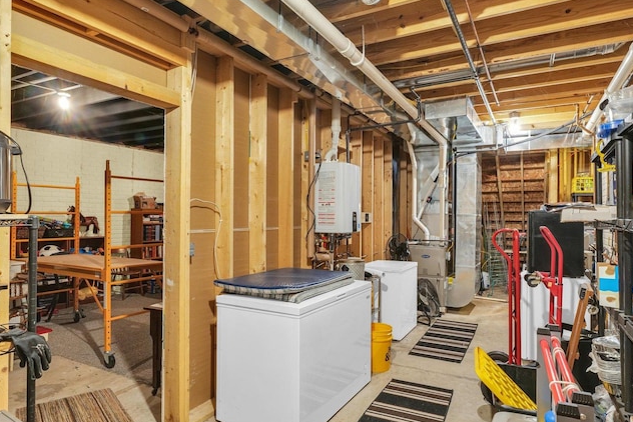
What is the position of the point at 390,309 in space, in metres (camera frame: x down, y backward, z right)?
(1.09, -4.43, 0.81)

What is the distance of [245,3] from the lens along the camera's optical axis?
206cm

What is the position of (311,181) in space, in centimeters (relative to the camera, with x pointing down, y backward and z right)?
(-29, -394, -4)

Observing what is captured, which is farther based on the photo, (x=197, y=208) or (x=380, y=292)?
(x=380, y=292)

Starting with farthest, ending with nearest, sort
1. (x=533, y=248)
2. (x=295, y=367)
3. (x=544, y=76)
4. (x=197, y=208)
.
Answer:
(x=544, y=76), (x=533, y=248), (x=197, y=208), (x=295, y=367)

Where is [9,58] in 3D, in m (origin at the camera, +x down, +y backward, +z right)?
(-0.62, -1.63, -1.25)

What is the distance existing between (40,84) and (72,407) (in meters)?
3.52

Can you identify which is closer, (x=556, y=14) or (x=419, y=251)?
(x=556, y=14)

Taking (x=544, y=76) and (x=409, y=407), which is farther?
(x=544, y=76)

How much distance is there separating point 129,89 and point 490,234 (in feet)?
25.2

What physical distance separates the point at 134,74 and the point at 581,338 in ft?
11.2

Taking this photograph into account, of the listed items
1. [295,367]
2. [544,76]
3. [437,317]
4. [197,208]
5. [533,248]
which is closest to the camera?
[295,367]

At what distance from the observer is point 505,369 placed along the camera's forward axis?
9.69ft

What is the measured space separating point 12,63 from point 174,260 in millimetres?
1296

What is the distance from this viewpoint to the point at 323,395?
2615 millimetres

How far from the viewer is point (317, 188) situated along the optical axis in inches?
152

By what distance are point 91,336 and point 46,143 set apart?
358cm

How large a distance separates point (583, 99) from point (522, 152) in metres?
2.64

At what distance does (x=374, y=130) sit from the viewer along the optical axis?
5.56m

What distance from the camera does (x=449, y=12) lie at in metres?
2.49

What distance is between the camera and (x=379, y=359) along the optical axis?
3530 mm

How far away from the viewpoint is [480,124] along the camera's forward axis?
18.6 feet

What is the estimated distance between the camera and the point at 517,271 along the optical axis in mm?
2983
